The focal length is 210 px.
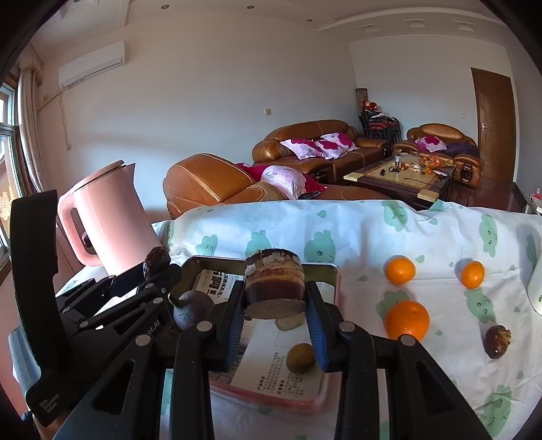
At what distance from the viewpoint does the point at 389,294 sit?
21.2 centimetres

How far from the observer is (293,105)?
2.707 meters

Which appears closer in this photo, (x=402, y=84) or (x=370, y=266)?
(x=370, y=266)

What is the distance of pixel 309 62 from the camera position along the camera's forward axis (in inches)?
102.11

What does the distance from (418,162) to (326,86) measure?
7.807 ft

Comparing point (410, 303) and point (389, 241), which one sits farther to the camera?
point (389, 241)

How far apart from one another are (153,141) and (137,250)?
206.1cm

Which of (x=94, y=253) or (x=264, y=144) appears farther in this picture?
(x=264, y=144)

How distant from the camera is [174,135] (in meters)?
1.917

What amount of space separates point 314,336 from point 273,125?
9.754 ft

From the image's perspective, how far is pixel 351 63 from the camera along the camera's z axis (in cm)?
310.3

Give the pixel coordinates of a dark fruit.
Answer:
(496, 340)

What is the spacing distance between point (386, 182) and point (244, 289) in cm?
154.9

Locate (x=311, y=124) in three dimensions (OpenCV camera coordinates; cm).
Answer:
(55.7, -160.5, 273.7)

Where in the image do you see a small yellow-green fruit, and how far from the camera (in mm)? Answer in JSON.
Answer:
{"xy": [300, 356], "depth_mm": 155}

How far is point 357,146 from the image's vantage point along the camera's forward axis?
9.442 ft

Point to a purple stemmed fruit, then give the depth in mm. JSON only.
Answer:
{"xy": [192, 310], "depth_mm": 192}

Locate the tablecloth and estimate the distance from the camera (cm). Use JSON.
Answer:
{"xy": [440, 237], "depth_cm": 21.4}

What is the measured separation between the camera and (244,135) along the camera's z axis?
243.4cm

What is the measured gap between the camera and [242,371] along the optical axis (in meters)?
0.167

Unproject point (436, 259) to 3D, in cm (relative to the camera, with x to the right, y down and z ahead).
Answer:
(22.2, 3.5, 21.7)
